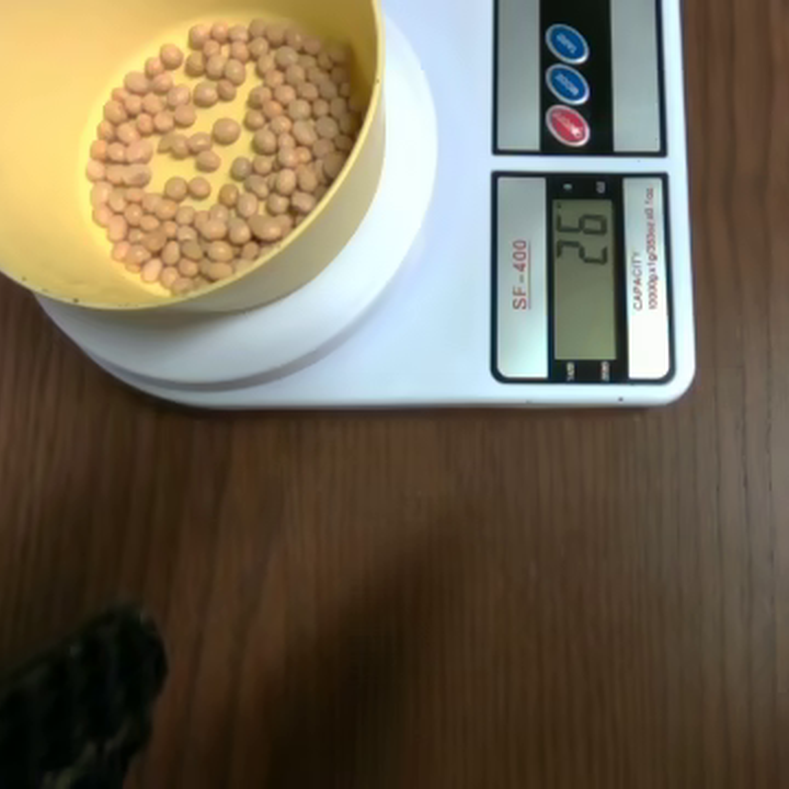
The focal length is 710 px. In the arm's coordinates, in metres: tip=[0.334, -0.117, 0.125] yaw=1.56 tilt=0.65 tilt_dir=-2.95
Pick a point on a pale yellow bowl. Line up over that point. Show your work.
Pale yellow bowl: pixel (12, 154)
Where the gripper would land: (555, 578)
Offset right in the picture ≈ -0.145 m
Offset up in the picture ≈ 0.116 m
Picture right, in the arm's axes = (cos(yaw), sin(yaw)) = (cos(1.56), sin(1.56)) = (0.011, 1.000)
Picture up, in the arm's axes = (-sin(yaw), cos(yaw)) = (-1.000, 0.011)
Move = offset right × picture right + offset up × picture up = -0.145 × (0.011, 1.000) + 0.116 × (-1.000, 0.011) = (-0.118, -0.144) m
Target = tip + move = (0.334, -0.117) + (-0.118, -0.144) = (0.216, -0.261) m
Distance to move = √((-0.118)² + (-0.144)²) = 0.186 m
Lined up before the move (within 0.02 m)? 0.186 ≥ 0.02, so no
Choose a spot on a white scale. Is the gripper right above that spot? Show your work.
White scale: pixel (450, 264)
Where the gripper would land: (555, 578)
Offset right in the picture ≈ -0.030 m
Offset up in the picture ≈ 0.096 m
Picture right, in the arm's axes = (cos(yaw), sin(yaw)) = (cos(1.56), sin(1.56)) = (0.011, 1.000)
Picture up, in the arm's axes = (-sin(yaw), cos(yaw)) = (-1.000, 0.011)
Move = offset right × picture right + offset up × picture up = -0.030 × (0.011, 1.000) + 0.096 × (-1.000, 0.011) = (-0.096, -0.029) m
Target = tip + move = (0.334, -0.117) + (-0.096, -0.029) = (0.238, -0.146) m
Distance to move = √((-0.096)² + (-0.029)²) = 0.100 m
Lined up (within 0.02 m)? 0.100 ≥ 0.02, so no
